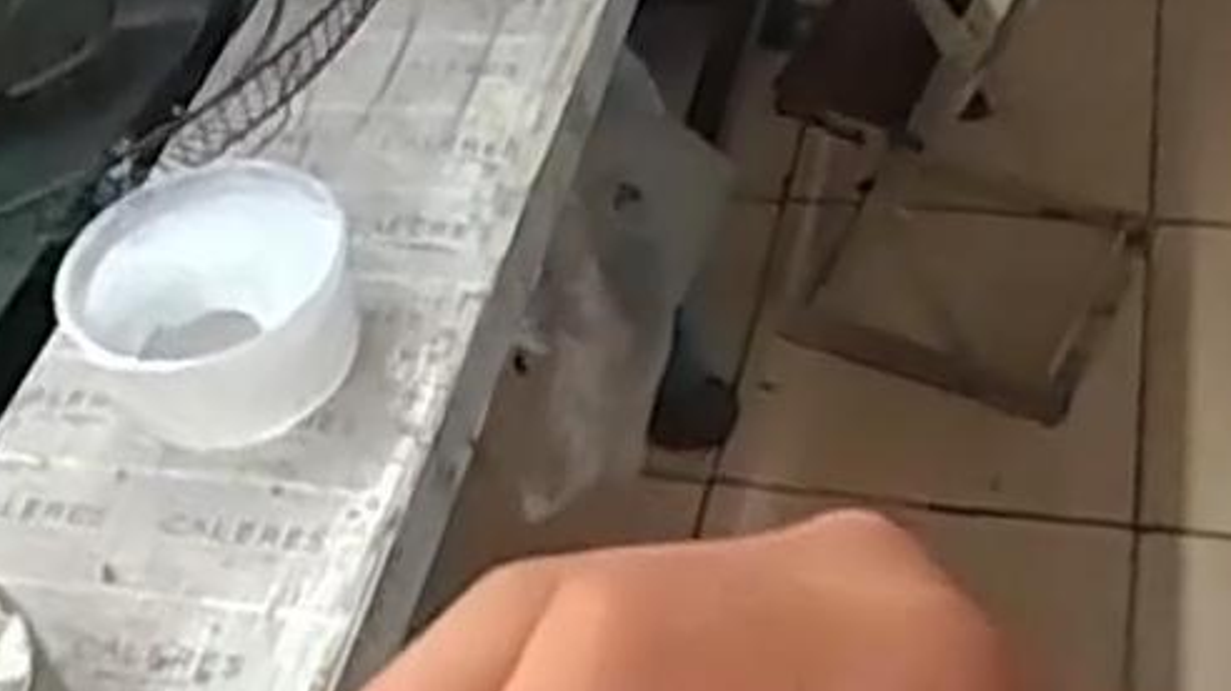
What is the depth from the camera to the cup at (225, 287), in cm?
75.9
